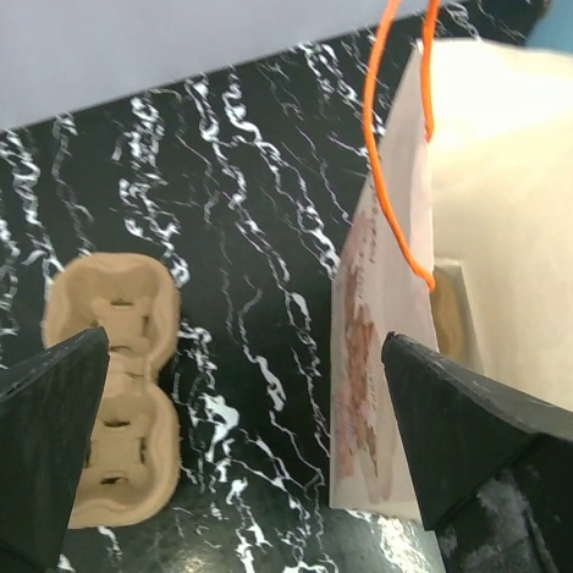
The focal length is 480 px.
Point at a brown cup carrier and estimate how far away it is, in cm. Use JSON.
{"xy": [120, 292], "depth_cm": 43.2}
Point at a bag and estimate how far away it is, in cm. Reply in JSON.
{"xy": [527, 175], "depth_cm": 30.4}
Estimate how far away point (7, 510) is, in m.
0.087
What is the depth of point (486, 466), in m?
0.087
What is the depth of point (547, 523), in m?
0.070
